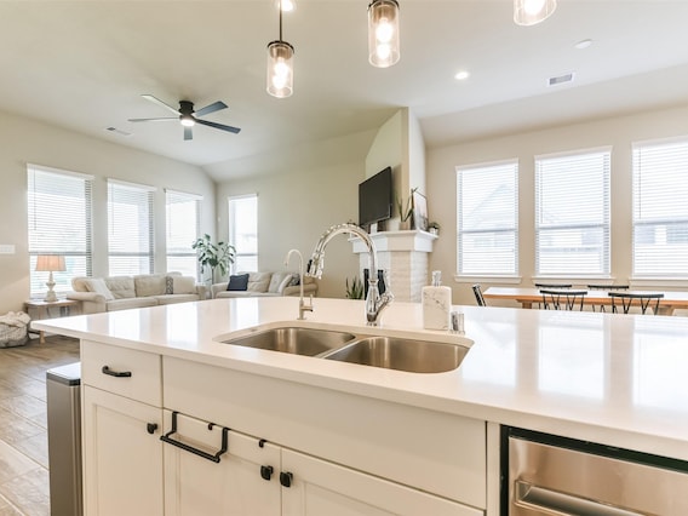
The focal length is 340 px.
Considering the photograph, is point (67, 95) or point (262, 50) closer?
point (262, 50)

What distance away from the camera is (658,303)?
294 centimetres

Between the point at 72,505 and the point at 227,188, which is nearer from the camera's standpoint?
the point at 72,505

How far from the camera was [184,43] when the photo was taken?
3242mm

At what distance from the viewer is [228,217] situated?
25.4ft

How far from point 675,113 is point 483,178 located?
7.51 feet

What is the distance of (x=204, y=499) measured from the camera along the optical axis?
954 millimetres

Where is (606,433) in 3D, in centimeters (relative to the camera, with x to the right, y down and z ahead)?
(39, 26, 50)

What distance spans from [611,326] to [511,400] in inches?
34.8

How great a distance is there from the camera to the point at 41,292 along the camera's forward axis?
17.1 feet

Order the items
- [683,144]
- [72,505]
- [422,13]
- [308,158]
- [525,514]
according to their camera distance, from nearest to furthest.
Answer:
[525,514] < [72,505] < [422,13] < [683,144] < [308,158]

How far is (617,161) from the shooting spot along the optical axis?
4.45 meters

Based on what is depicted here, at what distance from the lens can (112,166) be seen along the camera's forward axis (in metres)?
5.98

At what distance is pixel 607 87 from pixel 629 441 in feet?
16.8

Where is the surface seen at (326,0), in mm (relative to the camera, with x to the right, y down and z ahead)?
(-138, -2049, 2707)

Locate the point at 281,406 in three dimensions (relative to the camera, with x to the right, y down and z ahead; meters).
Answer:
(-0.15, 0.36, 0.82)

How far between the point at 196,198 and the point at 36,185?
2.74 m

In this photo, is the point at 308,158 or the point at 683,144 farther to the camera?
the point at 308,158

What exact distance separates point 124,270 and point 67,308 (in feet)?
3.44

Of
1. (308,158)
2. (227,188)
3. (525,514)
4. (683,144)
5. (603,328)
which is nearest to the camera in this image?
(525,514)

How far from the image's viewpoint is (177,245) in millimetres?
7098

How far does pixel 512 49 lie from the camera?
333cm

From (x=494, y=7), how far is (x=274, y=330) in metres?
3.12
